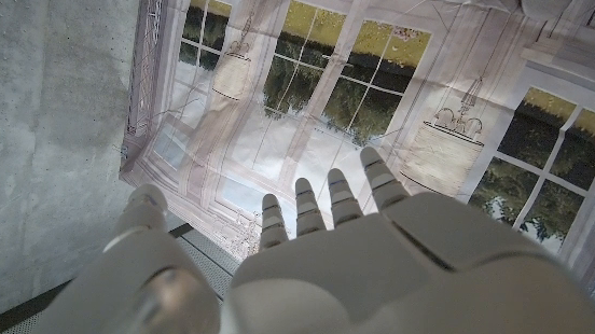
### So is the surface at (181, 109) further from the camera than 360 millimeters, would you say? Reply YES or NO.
YES

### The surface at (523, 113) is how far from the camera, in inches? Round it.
19 inches

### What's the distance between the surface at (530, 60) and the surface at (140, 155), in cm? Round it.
111 centimeters

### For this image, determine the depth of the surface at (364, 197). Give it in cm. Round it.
55 centimeters

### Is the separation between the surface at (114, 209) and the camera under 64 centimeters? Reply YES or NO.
NO

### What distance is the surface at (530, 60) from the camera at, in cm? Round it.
49 centimeters

